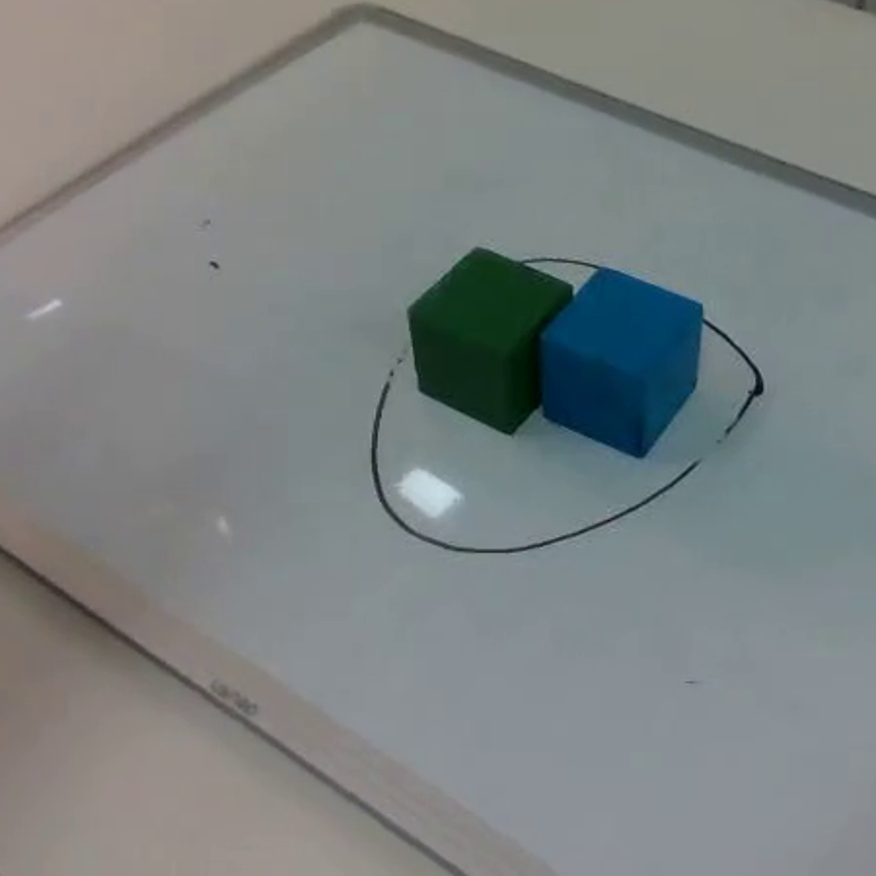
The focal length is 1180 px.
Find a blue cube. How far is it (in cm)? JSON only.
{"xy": [620, 351], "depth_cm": 46.2}
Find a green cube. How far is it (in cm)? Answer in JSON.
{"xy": [475, 326], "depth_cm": 47.4}
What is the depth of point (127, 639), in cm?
44.3
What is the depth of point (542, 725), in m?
0.417
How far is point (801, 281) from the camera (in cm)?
57.5
